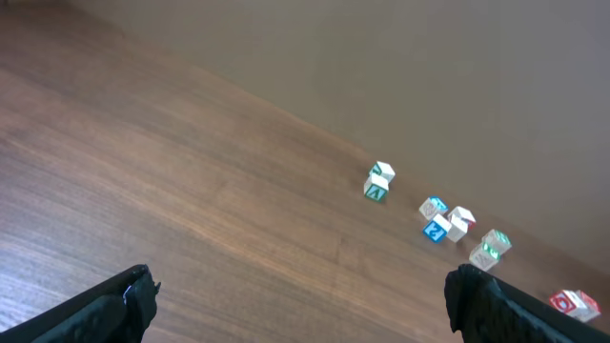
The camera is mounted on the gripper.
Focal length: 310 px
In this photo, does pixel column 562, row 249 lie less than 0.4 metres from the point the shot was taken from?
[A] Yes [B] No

[B]

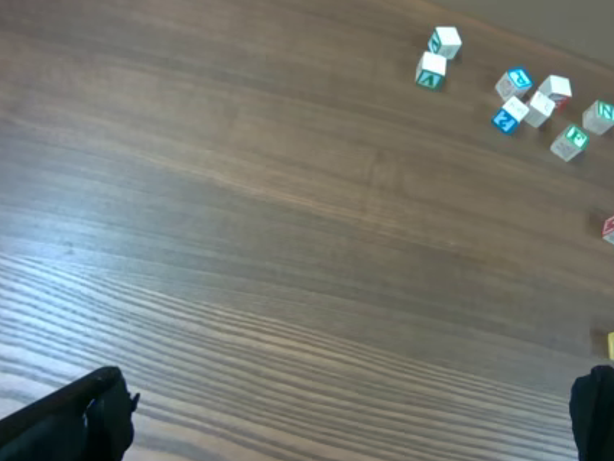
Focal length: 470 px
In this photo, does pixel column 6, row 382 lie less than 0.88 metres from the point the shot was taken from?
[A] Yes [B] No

[A]

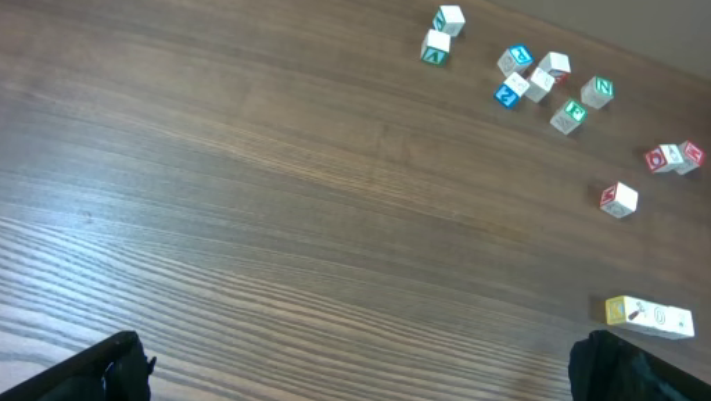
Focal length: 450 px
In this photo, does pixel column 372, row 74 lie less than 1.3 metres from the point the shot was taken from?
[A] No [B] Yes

[B]

